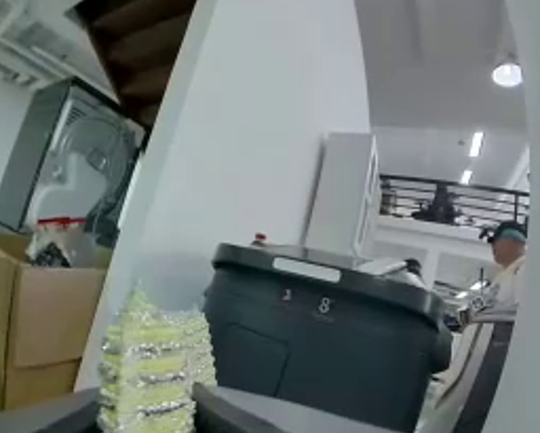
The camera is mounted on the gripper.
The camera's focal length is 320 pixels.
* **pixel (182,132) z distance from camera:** 0.884 m.
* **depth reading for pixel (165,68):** 2.166 m.
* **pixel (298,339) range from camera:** 0.655 m.
